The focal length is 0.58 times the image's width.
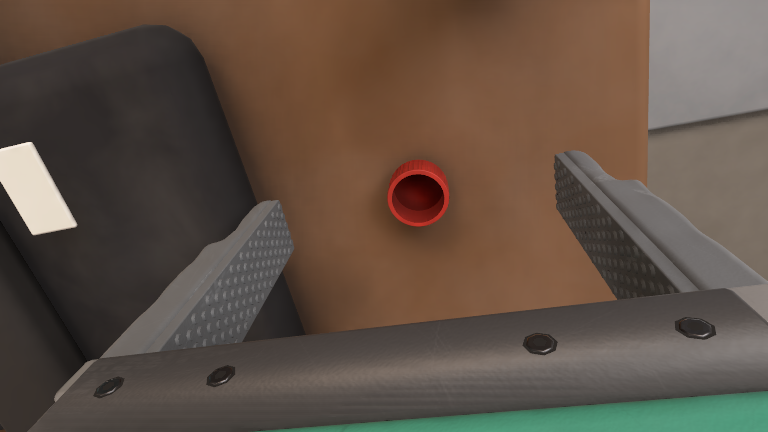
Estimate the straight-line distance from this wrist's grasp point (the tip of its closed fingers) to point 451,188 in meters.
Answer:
0.038

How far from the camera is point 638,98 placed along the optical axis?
0.193 metres

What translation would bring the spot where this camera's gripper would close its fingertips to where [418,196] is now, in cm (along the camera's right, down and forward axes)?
(0.4, -0.5, 3.2)

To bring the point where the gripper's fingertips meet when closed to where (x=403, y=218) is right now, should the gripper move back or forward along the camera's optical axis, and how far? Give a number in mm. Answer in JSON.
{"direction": "forward", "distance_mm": 22}

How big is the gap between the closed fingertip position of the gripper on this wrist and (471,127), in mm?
48

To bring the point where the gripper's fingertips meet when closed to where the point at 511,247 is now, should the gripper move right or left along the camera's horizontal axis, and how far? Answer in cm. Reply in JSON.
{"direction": "right", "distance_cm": 5.1}

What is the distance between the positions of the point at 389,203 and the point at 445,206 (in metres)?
0.025

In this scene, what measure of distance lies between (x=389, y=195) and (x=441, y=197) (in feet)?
0.091

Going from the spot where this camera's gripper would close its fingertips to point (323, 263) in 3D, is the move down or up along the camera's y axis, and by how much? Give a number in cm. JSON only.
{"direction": "down", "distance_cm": 3.0}

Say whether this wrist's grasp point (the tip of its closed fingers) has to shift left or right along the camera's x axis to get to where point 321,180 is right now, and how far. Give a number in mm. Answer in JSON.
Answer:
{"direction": "left", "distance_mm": 43}

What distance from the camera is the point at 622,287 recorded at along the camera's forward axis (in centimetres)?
11.8

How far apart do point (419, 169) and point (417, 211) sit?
2.9cm

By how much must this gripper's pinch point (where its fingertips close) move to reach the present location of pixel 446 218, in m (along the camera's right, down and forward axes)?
(0.018, 0.006, 0.038)

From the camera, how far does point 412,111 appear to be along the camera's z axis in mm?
203

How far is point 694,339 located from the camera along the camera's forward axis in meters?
0.060

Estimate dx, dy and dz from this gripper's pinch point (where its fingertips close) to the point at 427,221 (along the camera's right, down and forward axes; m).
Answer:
(0.007, 0.007, 0.022)

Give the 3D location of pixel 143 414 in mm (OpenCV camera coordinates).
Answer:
(-37, 30, 69)

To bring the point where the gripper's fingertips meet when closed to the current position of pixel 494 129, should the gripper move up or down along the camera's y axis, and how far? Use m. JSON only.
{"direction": "up", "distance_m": 0.034}

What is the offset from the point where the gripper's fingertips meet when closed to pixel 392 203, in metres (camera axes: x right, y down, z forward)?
(-0.009, -0.001, 0.020)

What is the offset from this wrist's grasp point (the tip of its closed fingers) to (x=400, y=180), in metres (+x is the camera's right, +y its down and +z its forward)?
(-0.005, -0.011, 0.015)
